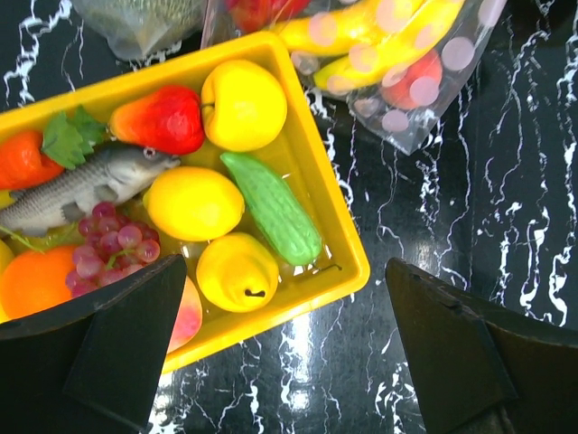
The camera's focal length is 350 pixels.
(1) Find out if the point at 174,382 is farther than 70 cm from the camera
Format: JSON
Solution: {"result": false}
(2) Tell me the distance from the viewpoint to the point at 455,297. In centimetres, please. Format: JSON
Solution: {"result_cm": 10}
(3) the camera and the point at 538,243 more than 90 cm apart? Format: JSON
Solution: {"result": false}
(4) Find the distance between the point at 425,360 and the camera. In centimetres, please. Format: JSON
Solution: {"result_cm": 11}
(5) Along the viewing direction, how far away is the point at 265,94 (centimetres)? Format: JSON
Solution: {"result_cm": 30}
